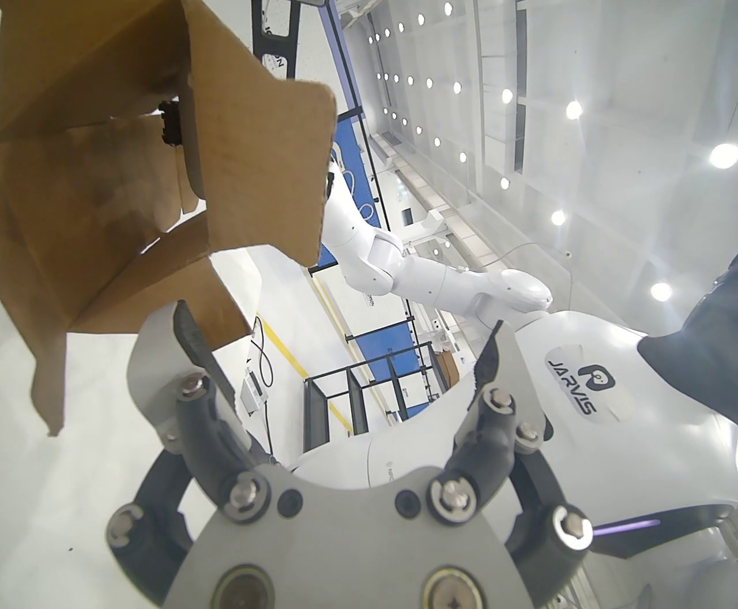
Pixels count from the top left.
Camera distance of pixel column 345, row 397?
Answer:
3.07 m
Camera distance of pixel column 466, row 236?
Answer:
5.91 m
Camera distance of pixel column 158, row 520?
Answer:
0.07 m
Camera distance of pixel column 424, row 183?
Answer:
6.45 m
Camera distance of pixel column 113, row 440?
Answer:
0.23 m
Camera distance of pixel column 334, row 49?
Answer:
2.18 m
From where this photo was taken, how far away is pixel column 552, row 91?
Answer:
3.42 m
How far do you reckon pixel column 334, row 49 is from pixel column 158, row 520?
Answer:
3.07 m
